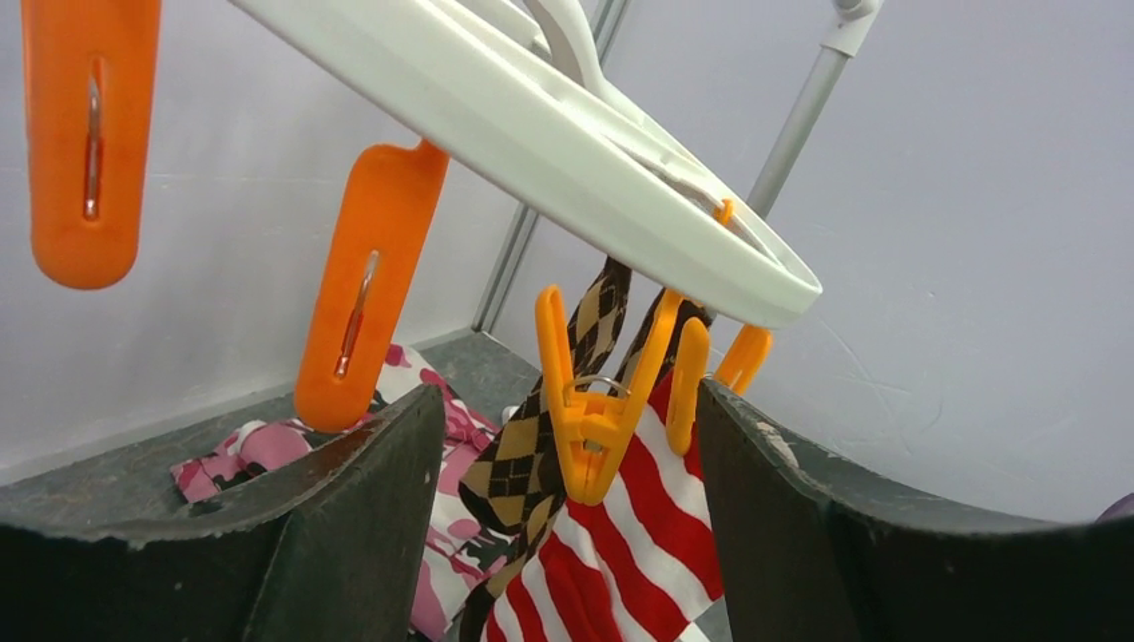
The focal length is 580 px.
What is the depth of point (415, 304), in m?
0.787
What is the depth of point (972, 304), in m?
0.658
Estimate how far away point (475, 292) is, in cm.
91.7
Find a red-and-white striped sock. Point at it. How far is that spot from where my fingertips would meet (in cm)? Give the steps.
Where the fingertips would meet: at (568, 395), depth ≈ 14.9 cm
Red-and-white striped sock: at (619, 581), depth ≈ 23.2 cm
Forward = object depth − fingertip depth = 23.2 − 14.9 = 8.3 cm
Right of the fingertips ≈ 2.0 cm
Down from the fingertips ≈ 8.5 cm
Distance = √(forward² + right² + down²) = √(8.3² + 2.0² + 8.5²) = 12.0 cm
